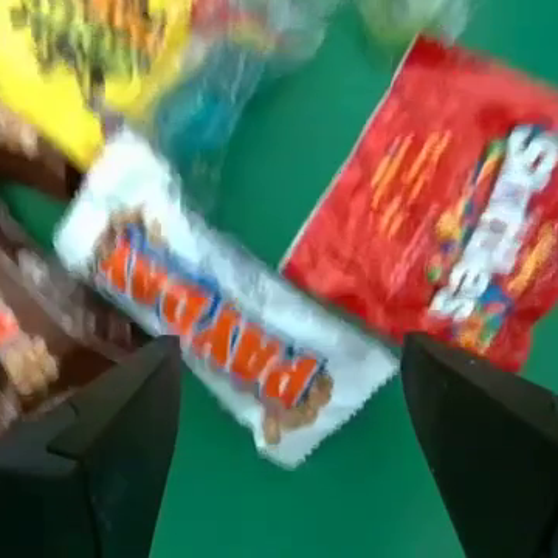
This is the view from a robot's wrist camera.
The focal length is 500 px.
After swapping the red packet at pixel (475,202) with the white bar at pixel (210,316), is the white bar at pixel (210,316) on the right or left side of the red packet at pixel (475,202), as seen by the camera? Format: JSON
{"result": "right"}
Suppose a check flags an error unless the red packet at pixel (475,202) sits right of the gripper from the camera's view. Would the check pass? Format: JSON
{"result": "yes"}
